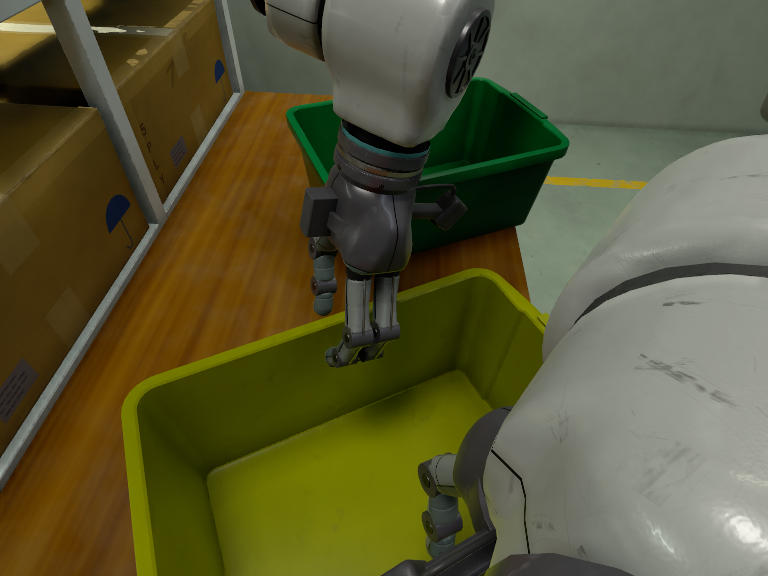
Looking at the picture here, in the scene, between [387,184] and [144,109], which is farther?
[144,109]

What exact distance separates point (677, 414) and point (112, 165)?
0.680m

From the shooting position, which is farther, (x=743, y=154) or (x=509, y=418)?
(x=743, y=154)

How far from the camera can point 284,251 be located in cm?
67.8

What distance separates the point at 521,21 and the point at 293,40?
8.241 feet

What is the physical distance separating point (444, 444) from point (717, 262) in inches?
16.94

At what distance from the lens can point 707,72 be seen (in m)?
2.469

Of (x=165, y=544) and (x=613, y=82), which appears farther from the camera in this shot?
(x=613, y=82)

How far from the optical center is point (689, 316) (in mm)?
67

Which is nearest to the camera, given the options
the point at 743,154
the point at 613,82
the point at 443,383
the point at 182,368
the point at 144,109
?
the point at 743,154

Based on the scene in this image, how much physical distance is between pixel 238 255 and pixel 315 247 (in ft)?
1.017

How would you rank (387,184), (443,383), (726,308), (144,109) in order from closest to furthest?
(726,308)
(387,184)
(443,383)
(144,109)

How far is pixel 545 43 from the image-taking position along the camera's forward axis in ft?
7.927

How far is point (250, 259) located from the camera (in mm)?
665

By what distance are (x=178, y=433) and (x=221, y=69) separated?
0.782m

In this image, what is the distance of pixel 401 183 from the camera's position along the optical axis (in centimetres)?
29.0

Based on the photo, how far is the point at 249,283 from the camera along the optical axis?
0.633 metres

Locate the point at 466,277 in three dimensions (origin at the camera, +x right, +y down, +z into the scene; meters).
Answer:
(0.079, -0.010, 0.446)

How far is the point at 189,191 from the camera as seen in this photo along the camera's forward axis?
773mm

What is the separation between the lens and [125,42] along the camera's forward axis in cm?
69.8

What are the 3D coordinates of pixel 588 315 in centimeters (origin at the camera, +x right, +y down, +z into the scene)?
(3.9, 0.5, 8.8)

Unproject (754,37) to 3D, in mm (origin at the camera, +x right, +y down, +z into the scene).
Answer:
(1857, -1256, 2335)

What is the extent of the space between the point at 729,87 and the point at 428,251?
2.769 m
